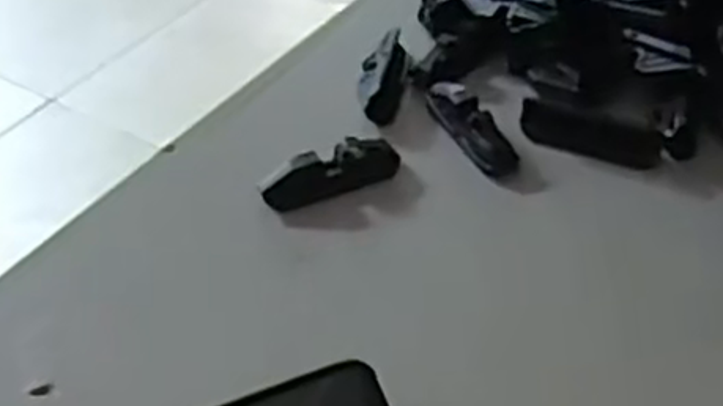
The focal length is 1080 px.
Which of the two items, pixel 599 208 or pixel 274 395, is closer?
pixel 274 395

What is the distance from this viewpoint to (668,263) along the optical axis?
1.644ft

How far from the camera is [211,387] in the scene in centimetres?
47.5

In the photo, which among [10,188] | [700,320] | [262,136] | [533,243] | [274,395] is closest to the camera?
[274,395]

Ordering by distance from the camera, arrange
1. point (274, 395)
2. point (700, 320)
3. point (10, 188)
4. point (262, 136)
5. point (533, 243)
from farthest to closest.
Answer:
1. point (10, 188)
2. point (262, 136)
3. point (533, 243)
4. point (700, 320)
5. point (274, 395)

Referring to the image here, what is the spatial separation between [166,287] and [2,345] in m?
0.077

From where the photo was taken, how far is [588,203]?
535 mm

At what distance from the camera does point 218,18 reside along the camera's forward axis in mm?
1784

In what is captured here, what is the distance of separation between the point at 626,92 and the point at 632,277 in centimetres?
12.6

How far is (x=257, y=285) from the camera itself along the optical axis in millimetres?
505

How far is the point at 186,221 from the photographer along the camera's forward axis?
20.76 inches

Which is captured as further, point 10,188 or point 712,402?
point 10,188

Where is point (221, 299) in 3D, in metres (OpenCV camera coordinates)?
(-0.065, 0.045, 0.499)

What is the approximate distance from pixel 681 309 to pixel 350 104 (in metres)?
0.212

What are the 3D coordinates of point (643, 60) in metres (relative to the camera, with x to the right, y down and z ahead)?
(0.150, -0.076, 0.577)

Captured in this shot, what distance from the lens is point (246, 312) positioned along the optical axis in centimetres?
49.6

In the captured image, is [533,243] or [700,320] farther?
[533,243]

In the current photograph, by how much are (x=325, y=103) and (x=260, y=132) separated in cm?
4.2

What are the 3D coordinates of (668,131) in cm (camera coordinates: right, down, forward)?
(15.5, -3.6, 55.1)

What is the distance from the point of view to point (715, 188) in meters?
0.538

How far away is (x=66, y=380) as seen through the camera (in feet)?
1.543

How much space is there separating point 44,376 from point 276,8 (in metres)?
1.410

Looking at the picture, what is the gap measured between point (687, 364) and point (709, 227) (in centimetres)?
8.7
